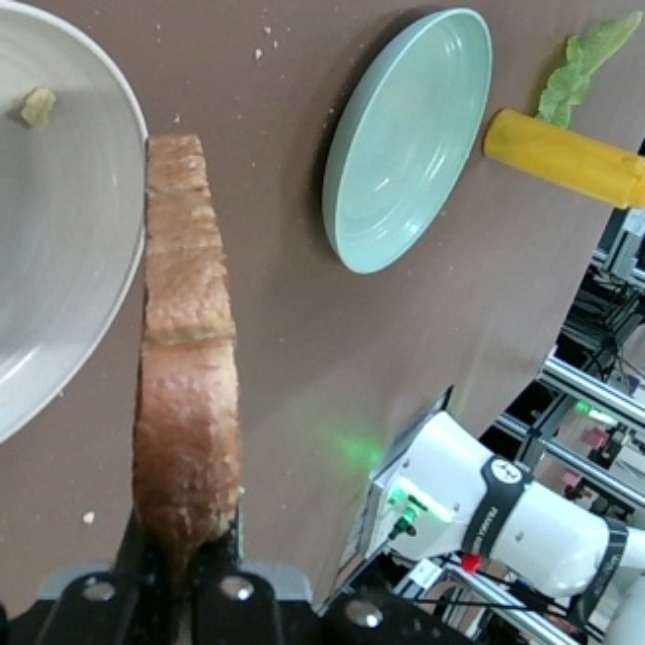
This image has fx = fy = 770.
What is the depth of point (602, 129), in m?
1.08
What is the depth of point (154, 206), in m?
0.18
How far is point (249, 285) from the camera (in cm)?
50.4
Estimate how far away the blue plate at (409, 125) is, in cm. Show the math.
True size ≈ 19.3 cm
Edges: (344, 259), (469, 9)
Apparent size = √((469 - 344)² + (259 - 9)²) = 280 px
Depth = focal length · true size / apparent size = 770 · 19.3 / 280 = 53.1 cm
